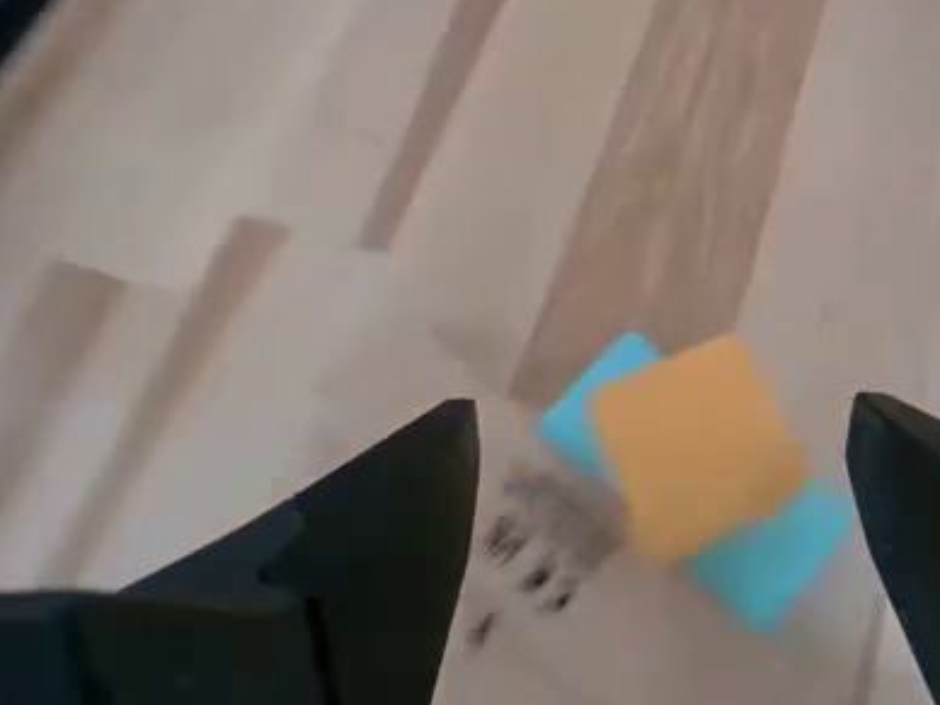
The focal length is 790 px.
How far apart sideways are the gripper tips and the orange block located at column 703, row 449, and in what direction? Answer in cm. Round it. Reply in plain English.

Estimate: 1 cm right.

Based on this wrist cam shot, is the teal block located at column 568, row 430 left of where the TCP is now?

Yes

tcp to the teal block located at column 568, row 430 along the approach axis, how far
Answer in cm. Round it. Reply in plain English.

Still 5 cm.

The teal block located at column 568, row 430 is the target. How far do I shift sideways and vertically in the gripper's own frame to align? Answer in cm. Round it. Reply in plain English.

It's 1 cm left and 3 cm down.

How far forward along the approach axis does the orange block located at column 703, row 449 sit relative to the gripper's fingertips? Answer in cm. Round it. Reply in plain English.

2 cm or so.

